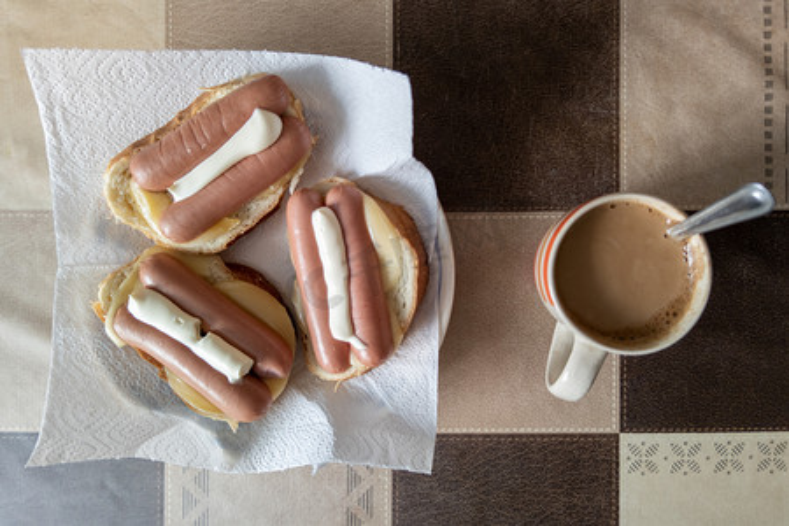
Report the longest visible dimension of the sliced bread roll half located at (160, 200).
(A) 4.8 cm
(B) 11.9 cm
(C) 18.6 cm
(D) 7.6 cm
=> (B) 11.9 cm
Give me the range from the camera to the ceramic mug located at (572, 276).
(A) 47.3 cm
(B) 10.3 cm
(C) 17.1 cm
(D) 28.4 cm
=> (A) 47.3 cm
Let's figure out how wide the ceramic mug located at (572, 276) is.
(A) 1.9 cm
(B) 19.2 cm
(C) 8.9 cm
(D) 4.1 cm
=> (C) 8.9 cm
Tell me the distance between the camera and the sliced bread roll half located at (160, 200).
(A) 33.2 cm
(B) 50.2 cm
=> (B) 50.2 cm
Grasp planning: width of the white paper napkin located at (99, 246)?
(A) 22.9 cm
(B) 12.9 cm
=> (A) 22.9 cm
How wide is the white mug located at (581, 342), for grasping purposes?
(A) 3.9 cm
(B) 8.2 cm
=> (B) 8.2 cm
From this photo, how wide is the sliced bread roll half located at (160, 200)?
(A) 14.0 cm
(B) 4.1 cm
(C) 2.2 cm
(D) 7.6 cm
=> (D) 7.6 cm
